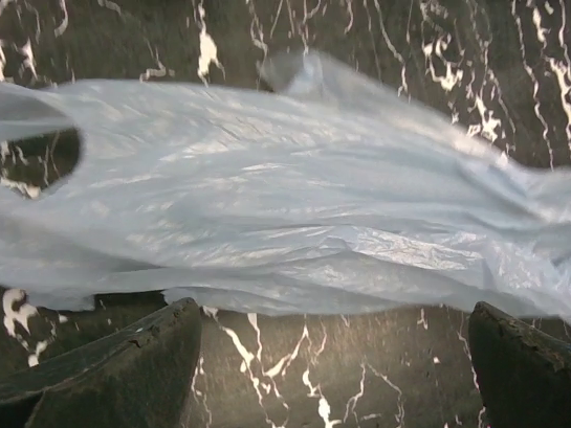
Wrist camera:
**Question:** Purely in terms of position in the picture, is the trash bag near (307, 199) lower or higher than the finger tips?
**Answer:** In the picture, the trash bag near (307, 199) appears higher than the finger tips.

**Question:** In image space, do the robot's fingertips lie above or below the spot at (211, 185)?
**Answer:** In the frame, the robot's fingertips are below the spot at (211, 185).

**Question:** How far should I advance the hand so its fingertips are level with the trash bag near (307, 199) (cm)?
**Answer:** 11.0 centimetres from the fingertips.

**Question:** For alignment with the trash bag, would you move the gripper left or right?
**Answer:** Left.

